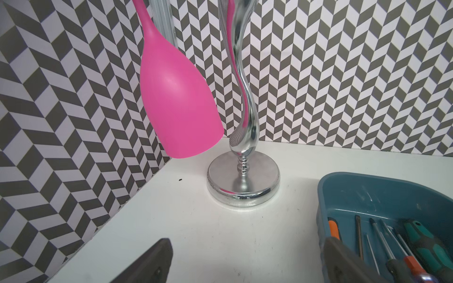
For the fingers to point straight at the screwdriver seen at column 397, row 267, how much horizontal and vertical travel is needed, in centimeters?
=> Right 18.4 cm / down 10.7 cm
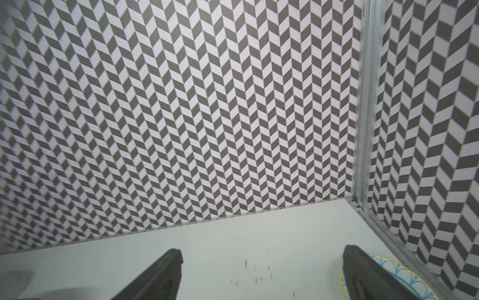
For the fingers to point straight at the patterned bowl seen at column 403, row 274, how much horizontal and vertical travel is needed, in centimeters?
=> Right 22.6 cm / down 17.4 cm
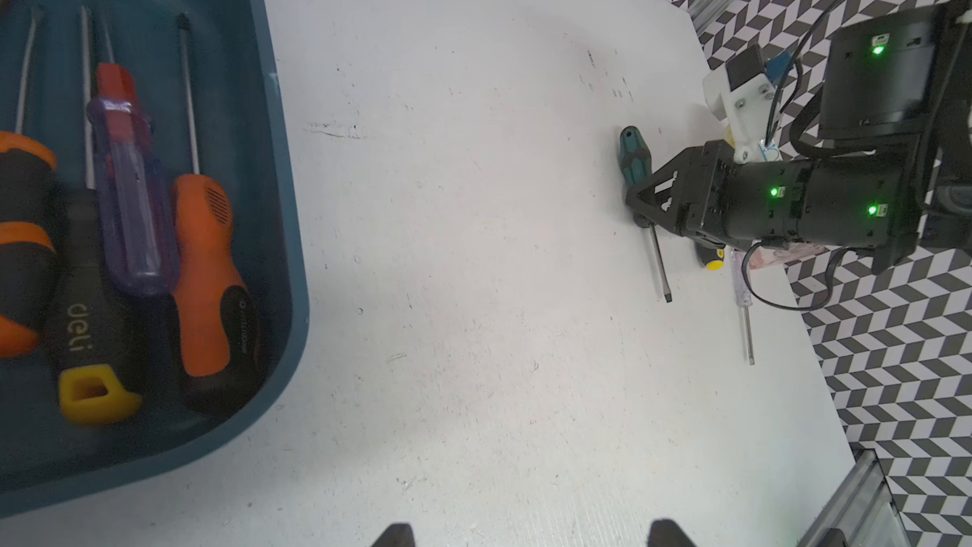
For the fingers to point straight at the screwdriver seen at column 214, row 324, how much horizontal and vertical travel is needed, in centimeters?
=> Left 12.2 cm / up 1.1 cm
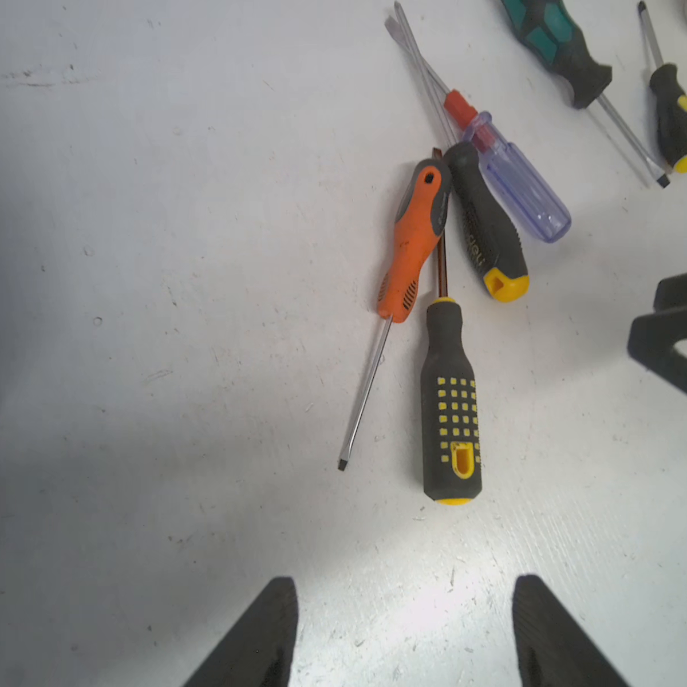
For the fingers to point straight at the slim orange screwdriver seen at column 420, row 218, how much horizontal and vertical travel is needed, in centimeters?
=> Right 2.1 cm / up 6.1 cm
